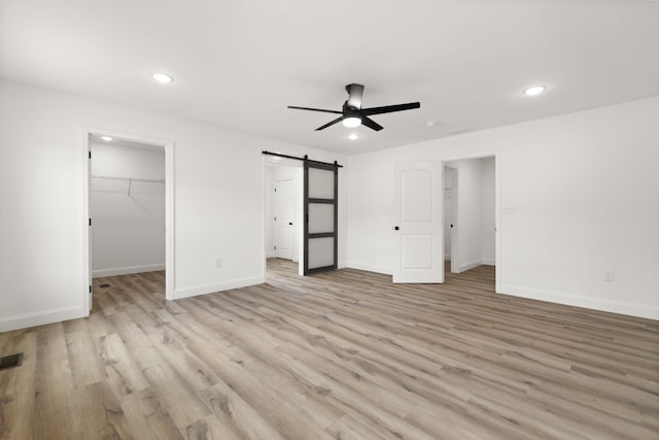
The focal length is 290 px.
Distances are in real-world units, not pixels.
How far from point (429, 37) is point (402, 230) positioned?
3418 mm

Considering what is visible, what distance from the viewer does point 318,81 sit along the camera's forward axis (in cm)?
292

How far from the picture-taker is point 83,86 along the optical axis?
3.07m

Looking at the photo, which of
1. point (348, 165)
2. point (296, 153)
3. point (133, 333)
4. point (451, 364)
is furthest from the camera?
point (348, 165)

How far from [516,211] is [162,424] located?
4.80 metres

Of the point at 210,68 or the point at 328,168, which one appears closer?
the point at 210,68

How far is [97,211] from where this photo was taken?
18.0ft

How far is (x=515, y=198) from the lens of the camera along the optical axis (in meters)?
4.31

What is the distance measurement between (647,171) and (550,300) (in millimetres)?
1922

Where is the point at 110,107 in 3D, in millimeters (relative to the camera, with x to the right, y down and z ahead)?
(-2722, -1396, 3551)

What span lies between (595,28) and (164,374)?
409cm

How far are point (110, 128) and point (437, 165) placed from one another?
15.9 feet

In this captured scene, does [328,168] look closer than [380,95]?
No

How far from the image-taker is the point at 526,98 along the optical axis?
3.34 metres

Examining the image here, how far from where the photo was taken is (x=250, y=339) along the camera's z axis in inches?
109

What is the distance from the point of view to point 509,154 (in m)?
4.35

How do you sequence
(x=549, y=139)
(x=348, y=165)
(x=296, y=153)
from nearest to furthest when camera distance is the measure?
1. (x=549, y=139)
2. (x=296, y=153)
3. (x=348, y=165)

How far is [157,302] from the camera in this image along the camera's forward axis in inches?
155

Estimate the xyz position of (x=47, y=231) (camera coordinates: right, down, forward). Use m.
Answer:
(-3.14, 0.13, 3.18)

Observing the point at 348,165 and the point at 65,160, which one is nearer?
the point at 65,160

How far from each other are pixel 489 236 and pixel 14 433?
7.81 m

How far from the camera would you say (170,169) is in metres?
4.02

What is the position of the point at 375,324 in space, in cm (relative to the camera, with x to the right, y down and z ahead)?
(51, 115, 316)
